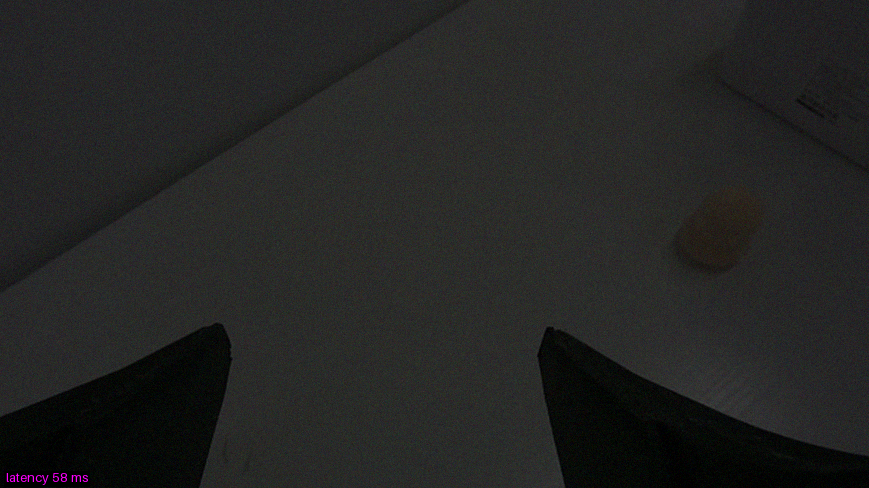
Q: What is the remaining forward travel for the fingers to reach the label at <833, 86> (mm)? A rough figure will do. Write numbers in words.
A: two hundred forty-four millimetres
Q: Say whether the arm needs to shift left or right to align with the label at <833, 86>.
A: right
